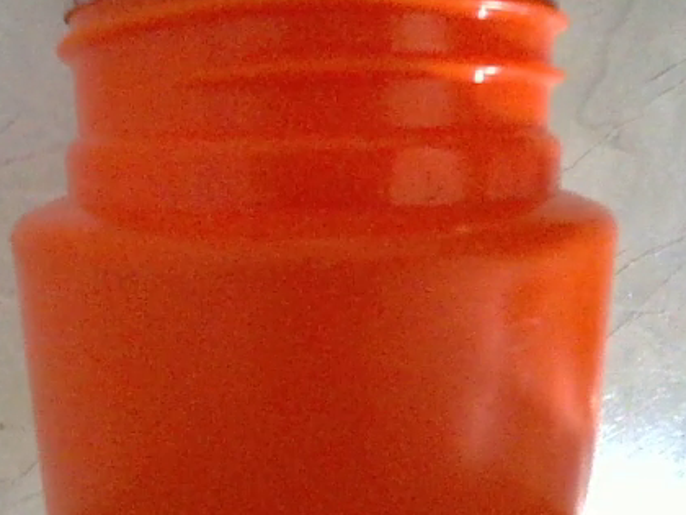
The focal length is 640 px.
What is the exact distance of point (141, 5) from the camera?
51 millimetres

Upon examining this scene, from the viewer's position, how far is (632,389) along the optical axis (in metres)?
0.174

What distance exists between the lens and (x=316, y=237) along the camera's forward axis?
4.8 centimetres

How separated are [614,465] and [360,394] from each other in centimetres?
16.0

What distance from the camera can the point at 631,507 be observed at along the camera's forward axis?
0.625ft

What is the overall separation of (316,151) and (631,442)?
16.7cm

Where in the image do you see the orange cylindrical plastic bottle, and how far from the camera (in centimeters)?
(319, 403), 4.8 centimeters

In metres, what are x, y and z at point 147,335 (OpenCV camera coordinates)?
(-0.015, 0.006, 0.048)

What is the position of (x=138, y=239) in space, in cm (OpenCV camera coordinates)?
(-1.6, -0.1, 4.9)

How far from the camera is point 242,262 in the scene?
46 mm

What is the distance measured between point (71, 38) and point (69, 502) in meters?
0.041

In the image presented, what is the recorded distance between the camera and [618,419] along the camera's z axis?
0.175 meters

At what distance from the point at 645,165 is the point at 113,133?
132 mm

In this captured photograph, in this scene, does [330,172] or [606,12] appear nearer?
[330,172]

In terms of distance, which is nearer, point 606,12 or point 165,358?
point 165,358

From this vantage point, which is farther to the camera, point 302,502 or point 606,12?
point 606,12

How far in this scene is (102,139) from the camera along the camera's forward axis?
0.056m

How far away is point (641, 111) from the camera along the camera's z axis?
146 millimetres
